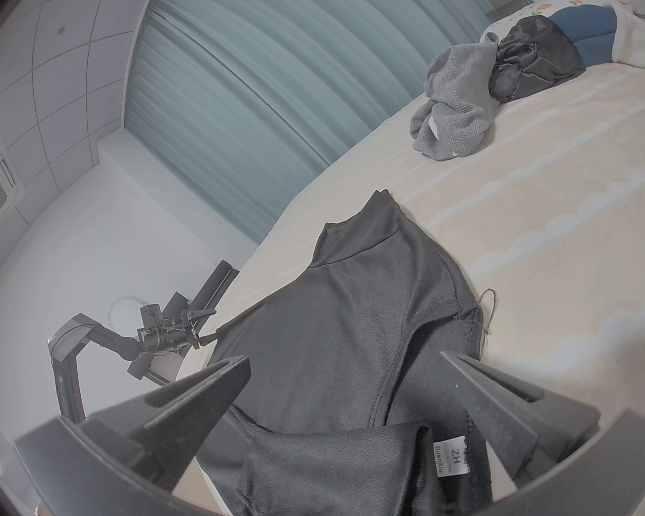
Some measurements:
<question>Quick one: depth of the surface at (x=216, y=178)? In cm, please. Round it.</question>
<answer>Approx. 205 centimetres</answer>
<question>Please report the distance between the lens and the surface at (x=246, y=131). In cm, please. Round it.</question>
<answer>Approx. 156 centimetres</answer>
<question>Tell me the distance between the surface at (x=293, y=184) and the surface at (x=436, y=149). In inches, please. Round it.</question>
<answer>Approx. 68 inches</answer>
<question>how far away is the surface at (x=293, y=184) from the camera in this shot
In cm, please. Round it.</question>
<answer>Approx. 186 centimetres</answer>
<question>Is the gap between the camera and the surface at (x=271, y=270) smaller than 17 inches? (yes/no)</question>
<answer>No</answer>
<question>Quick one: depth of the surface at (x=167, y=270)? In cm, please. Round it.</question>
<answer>Approx. 202 centimetres</answer>
